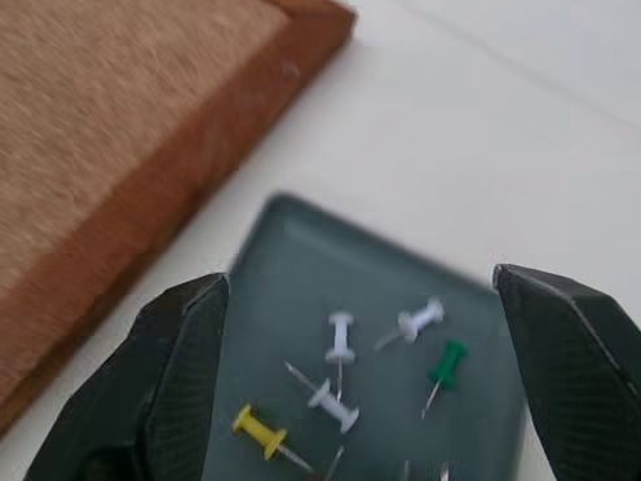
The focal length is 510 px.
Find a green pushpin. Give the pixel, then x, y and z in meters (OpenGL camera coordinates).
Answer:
(447, 363), at (0.038, -0.037, -0.153)

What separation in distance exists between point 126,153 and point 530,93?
0.580ft

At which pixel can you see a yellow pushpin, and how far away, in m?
[256, 429], 0.134 m

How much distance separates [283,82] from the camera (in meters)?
0.17

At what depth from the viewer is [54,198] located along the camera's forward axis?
138 mm

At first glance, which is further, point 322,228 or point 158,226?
point 322,228

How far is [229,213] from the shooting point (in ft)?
0.53

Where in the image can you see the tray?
(269, 260)

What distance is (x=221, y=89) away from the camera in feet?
0.54

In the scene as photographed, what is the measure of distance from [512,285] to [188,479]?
6.7 centimetres

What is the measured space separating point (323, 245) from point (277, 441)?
0.197ft

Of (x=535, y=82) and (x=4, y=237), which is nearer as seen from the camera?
(x=4, y=237)

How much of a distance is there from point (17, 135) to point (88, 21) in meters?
0.05

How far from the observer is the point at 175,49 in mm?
170

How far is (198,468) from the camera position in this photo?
3.19 inches

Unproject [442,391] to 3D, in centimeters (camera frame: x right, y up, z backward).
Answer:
(3.6, -4.5, -15.0)

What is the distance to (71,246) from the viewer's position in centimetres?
13.2

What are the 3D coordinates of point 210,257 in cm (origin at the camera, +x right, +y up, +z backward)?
(-3.3, -0.5, -15.3)

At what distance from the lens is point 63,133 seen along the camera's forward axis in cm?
14.7

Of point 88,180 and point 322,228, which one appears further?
point 322,228
